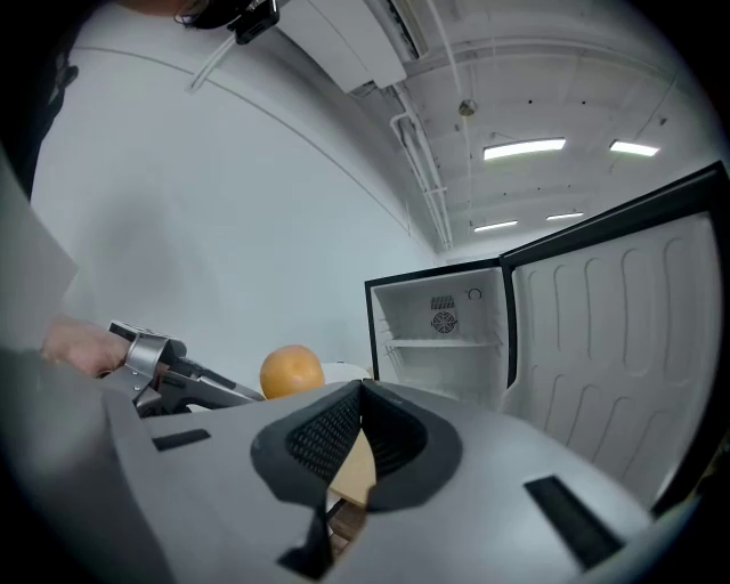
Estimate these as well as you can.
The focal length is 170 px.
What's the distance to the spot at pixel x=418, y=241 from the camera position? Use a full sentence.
The camera sees the spot at pixel x=418, y=241 at a depth of 2681 mm.
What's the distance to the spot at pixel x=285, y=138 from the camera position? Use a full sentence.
The camera sees the spot at pixel x=285, y=138 at a depth of 631 mm.
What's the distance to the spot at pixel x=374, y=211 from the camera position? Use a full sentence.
The camera sees the spot at pixel x=374, y=211 at a depth of 1396 mm.
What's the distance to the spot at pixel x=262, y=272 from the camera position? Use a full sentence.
The camera sees the spot at pixel x=262, y=272 at a depth of 535 mm.
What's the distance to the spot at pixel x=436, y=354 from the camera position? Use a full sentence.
The camera sees the spot at pixel x=436, y=354 at a depth of 602 mm.
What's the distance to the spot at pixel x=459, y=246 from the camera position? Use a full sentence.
The camera sees the spot at pixel x=459, y=246 at a depth of 4309 mm.
